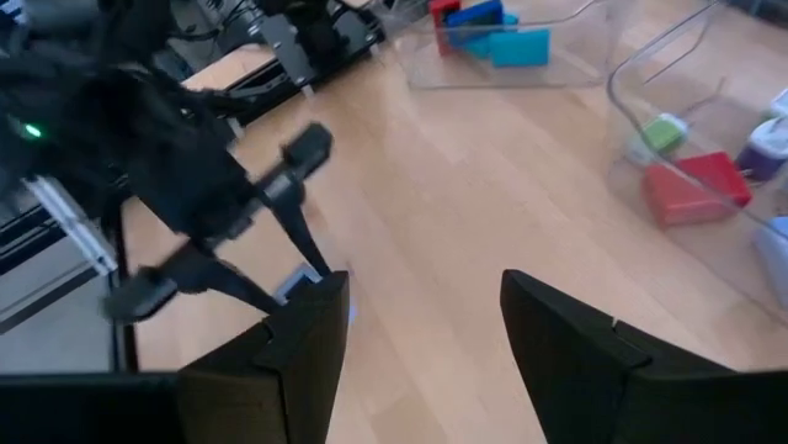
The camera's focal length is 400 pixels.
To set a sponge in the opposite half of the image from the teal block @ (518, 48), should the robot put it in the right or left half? left
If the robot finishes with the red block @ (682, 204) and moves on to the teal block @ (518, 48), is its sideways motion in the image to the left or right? left
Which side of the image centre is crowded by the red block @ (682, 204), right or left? right
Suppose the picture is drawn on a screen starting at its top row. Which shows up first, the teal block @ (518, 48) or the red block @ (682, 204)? the teal block
